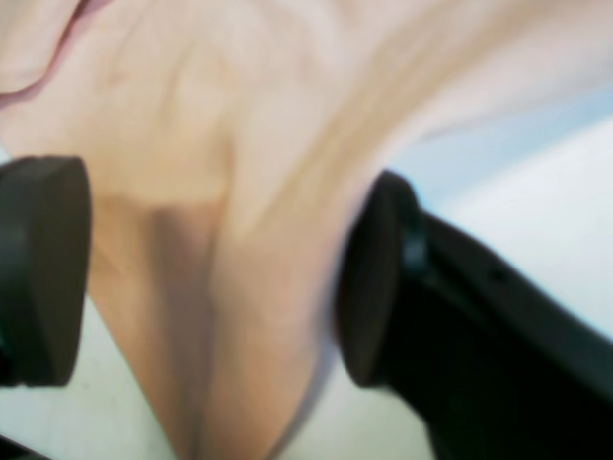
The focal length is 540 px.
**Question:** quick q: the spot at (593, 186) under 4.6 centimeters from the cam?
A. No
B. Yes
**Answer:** A. No

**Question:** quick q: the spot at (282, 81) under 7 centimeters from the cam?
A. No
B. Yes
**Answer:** A. No

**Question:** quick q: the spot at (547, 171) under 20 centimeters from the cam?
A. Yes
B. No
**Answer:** A. Yes

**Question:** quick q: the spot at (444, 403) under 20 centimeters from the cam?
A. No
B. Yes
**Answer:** B. Yes

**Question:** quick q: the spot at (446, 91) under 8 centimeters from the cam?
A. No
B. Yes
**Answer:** A. No

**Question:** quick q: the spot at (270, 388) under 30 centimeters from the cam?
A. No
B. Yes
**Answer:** B. Yes

